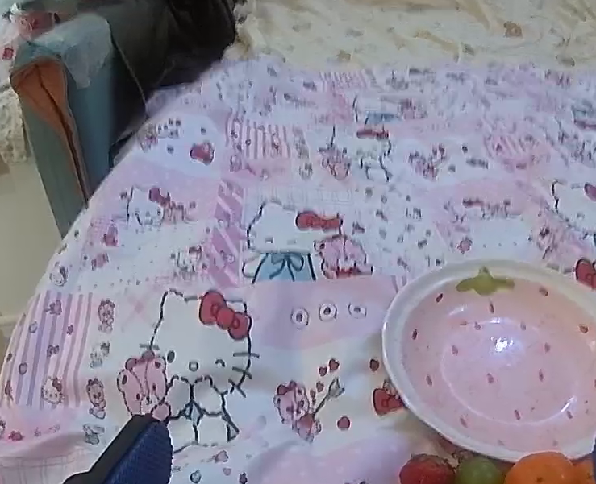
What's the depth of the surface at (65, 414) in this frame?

The camera is 12.1 in from the surface at (65, 414).

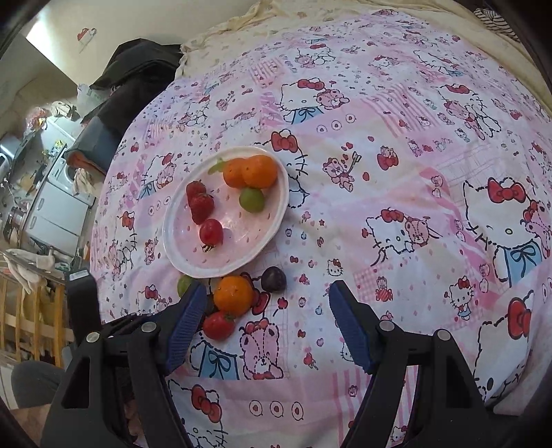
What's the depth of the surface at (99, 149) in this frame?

The camera is 17.9 in from the surface at (99, 149).

